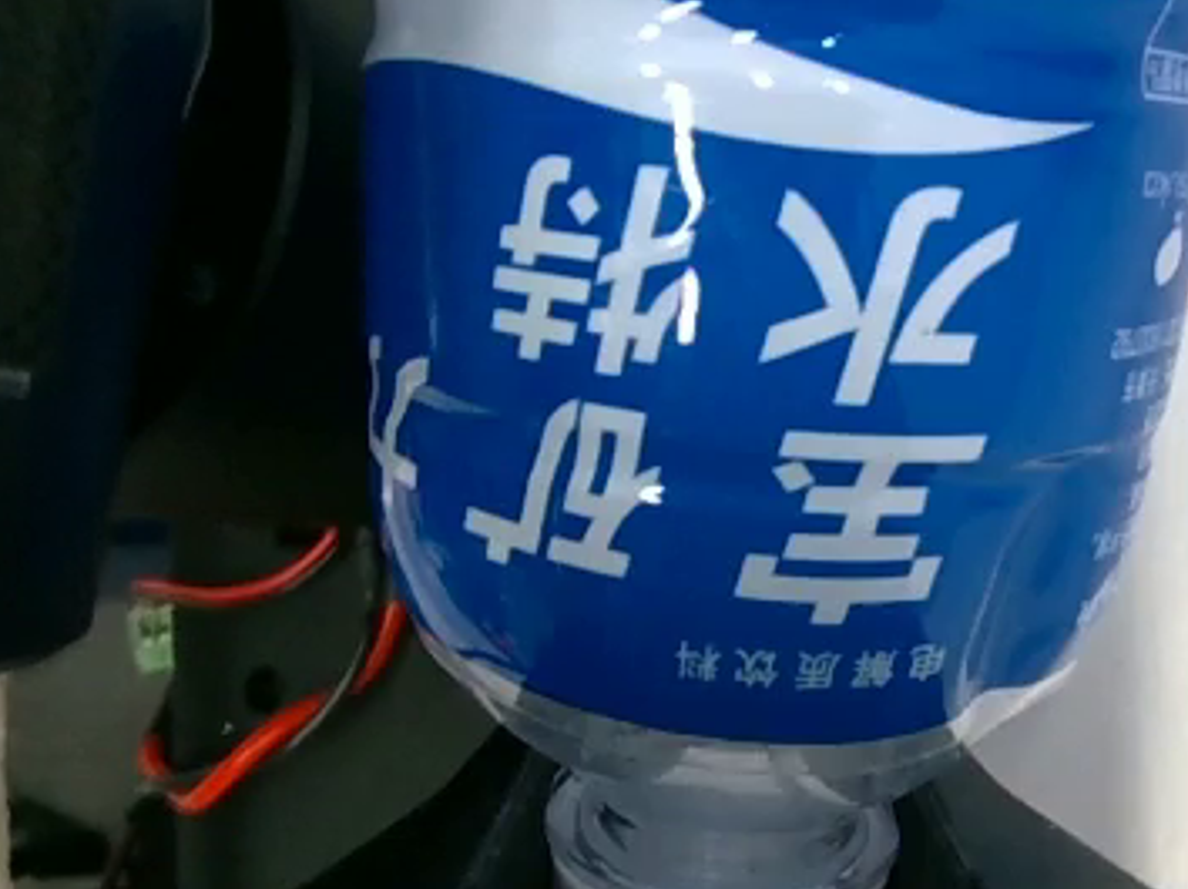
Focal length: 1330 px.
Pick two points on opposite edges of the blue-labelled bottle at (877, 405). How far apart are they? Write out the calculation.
True size ≈ 5.5 cm
Opposite edges: (370, 405), (1162, 405)
Size in pixels = 1162 − 370 = 792 px
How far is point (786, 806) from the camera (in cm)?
9.7
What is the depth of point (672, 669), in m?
0.083
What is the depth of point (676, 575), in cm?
8.0
